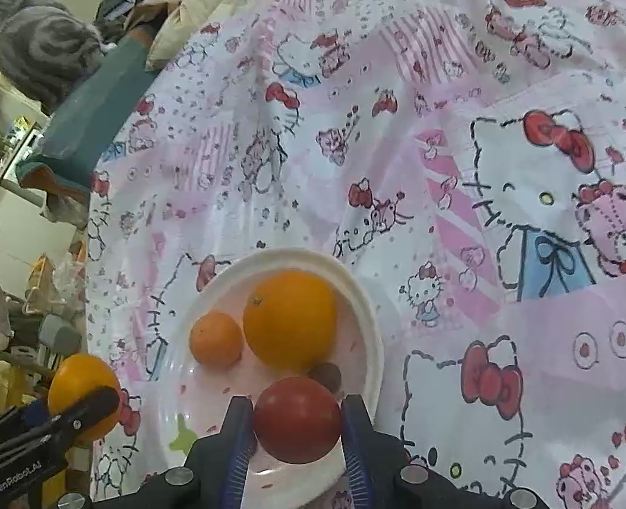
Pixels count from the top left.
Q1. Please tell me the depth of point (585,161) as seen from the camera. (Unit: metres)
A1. 0.177 metres

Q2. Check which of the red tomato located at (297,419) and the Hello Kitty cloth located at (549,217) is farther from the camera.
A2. the Hello Kitty cloth

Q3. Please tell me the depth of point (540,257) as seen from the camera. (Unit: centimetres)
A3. 17.0 centimetres

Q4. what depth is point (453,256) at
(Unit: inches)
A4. 8.1 inches

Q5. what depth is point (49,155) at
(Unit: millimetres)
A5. 424 millimetres

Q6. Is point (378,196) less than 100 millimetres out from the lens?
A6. no

